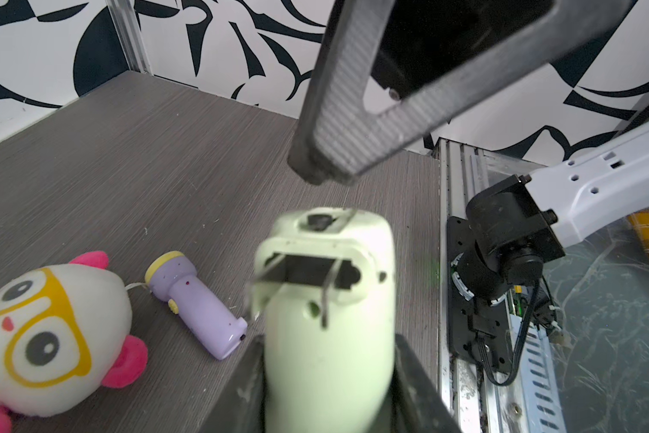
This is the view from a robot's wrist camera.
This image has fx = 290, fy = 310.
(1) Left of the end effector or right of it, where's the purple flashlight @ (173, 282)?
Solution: left
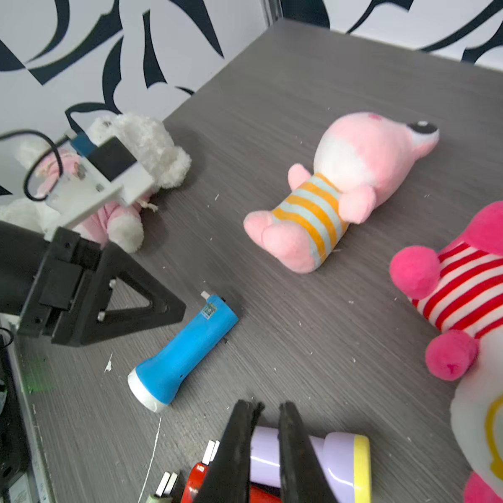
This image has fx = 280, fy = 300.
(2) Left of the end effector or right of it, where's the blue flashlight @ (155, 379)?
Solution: left
